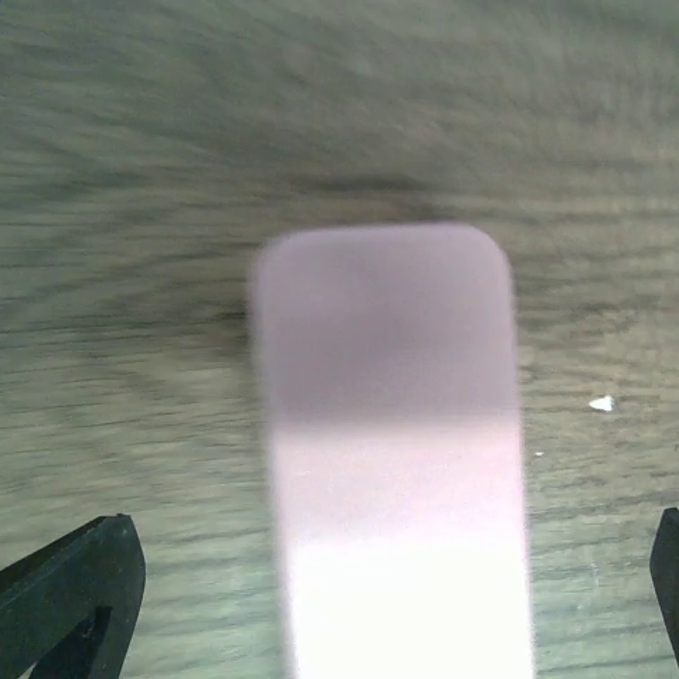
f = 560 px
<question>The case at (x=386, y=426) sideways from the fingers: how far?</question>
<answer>Left by 0.3cm.</answer>
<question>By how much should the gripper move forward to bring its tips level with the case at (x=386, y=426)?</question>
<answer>4.9cm.</answer>
